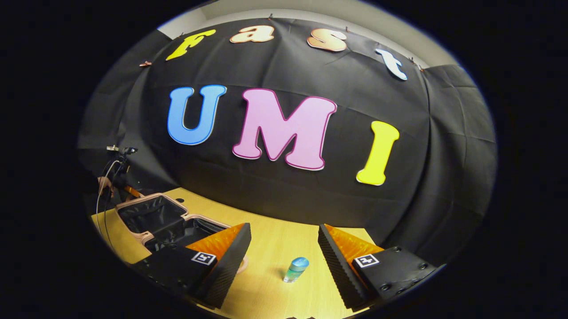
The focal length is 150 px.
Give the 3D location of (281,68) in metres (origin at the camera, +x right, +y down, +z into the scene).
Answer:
(-0.013, -0.442, 0.460)

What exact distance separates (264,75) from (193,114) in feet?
1.144

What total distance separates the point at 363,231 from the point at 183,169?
1.011 m

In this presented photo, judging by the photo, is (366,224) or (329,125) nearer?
(329,125)

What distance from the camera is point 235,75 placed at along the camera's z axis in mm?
454

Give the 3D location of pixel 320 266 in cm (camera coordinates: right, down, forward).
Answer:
(12.3, 40.6, 35.7)

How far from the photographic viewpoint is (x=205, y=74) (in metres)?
0.429

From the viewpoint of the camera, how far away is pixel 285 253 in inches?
16.52

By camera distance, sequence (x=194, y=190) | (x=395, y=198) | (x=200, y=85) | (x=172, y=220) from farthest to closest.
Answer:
(x=194, y=190)
(x=395, y=198)
(x=200, y=85)
(x=172, y=220)

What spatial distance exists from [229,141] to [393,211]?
88.9 centimetres

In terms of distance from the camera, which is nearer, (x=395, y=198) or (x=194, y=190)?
(x=395, y=198)

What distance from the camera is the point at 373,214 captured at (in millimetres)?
569

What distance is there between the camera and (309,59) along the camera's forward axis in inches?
17.85

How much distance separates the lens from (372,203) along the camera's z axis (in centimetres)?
55.2

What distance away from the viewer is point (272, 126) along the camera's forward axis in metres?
0.500

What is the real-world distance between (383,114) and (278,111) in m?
0.453

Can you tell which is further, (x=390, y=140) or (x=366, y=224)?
(x=366, y=224)

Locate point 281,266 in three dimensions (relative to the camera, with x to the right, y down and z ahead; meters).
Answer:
(-0.010, 0.381, 0.347)

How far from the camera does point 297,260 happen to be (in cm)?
26.1

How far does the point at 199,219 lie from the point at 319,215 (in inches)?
20.23

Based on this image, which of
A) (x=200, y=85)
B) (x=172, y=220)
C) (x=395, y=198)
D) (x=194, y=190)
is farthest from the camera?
(x=194, y=190)

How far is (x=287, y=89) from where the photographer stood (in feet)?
1.550

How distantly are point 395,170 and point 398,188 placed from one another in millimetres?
118
